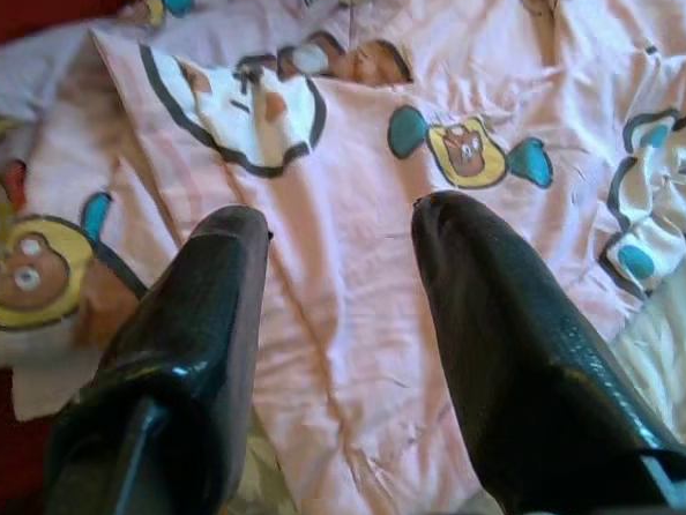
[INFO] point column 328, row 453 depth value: 11.4 inches
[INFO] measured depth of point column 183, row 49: 16.3 inches
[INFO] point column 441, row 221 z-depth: 3.5 inches
